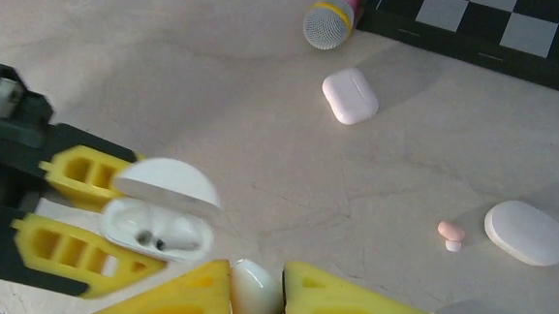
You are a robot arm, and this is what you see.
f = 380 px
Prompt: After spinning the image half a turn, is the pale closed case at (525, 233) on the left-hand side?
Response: Yes.

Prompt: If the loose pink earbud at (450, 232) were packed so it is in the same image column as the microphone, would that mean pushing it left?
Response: Yes.

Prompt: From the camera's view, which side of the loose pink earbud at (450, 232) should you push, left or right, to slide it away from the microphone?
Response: Left.

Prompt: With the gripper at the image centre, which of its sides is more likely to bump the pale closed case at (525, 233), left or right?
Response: Right.

